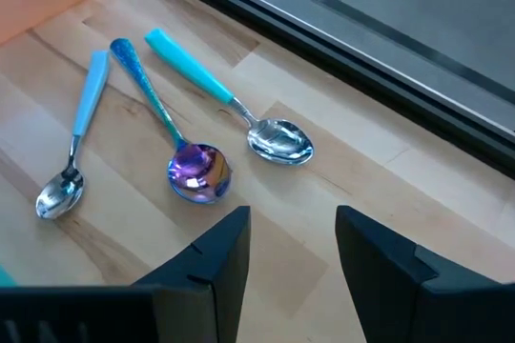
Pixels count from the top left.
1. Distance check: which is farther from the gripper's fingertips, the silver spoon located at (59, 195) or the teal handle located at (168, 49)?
The teal handle.
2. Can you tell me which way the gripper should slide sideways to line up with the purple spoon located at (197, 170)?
Left.
